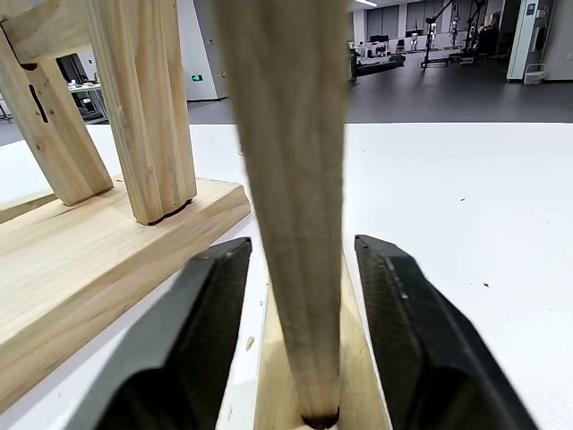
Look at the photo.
whats closer to the camera pixel (x=44, y=83) or pixel (x=109, y=46)
Reply in plain English. Pixel (x=109, y=46), I think.
Pixel (x=220, y=262) and pixel (x=135, y=123): which is further from the camera? Reply in plain English. Pixel (x=135, y=123) is the more distant one.
Pixel (x=194, y=279) further away than pixel (x=188, y=253)? No
